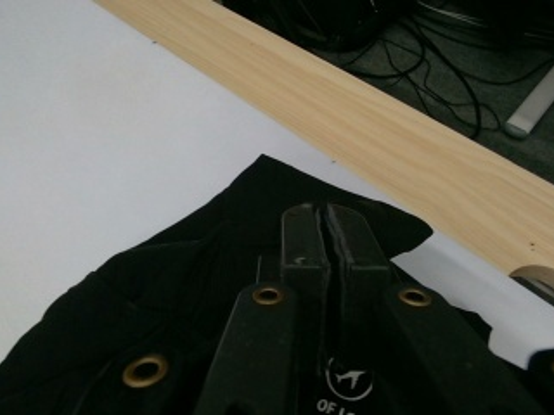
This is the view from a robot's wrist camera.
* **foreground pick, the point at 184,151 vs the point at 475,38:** point at 184,151
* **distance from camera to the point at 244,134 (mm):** 266
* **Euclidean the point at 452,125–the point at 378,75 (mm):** 315
